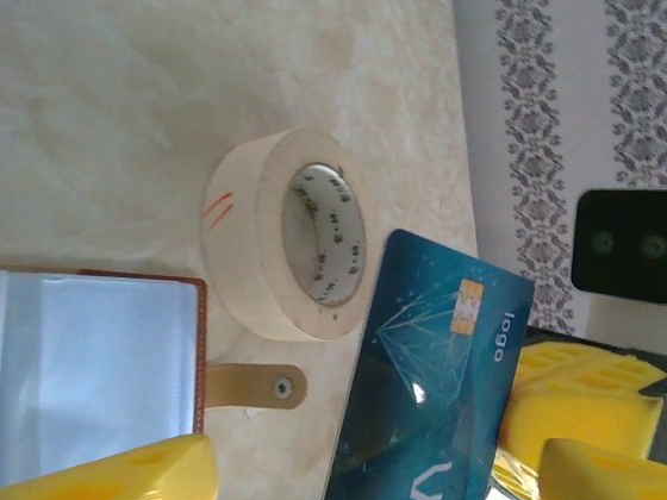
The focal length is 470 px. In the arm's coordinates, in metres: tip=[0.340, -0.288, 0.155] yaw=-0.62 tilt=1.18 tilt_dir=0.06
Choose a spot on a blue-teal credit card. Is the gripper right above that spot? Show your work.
Blue-teal credit card: at (431, 393)
Going straight down, the gripper lands at: (377, 460)
Offset right in the picture: about 0.002 m
Offset up in the picture: about 0.014 m
Picture right, in the arm's axes = (cos(yaw), sin(yaw)) = (cos(-0.62), sin(-0.62)) = (0.814, -0.581)
Picture up, in the arm's axes = (-sin(yaw), cos(yaw)) = (0.581, 0.814)
Move = offset right * picture right + offset up * picture up = 0.002 * (0.814, -0.581) + 0.014 * (0.581, 0.814) = (0.010, 0.010) m
Goal = tip + move = (0.340, -0.288) + (0.010, 0.010) = (0.350, -0.278) m
Length of the move = sqrt(0.010^2 + 0.010^2) = 0.014 m
Lined up (within 0.02 m)? 0.014 < 0.02, so yes
